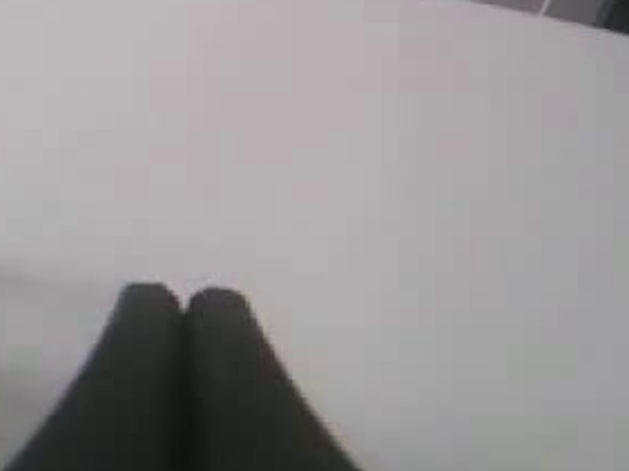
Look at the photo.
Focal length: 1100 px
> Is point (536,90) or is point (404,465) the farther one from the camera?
point (536,90)
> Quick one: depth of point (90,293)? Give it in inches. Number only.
18.8
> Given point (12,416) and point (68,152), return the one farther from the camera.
point (68,152)
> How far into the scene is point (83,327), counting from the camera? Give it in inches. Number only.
18.4
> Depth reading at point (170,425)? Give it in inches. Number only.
3.6
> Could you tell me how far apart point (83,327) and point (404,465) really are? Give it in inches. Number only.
5.6
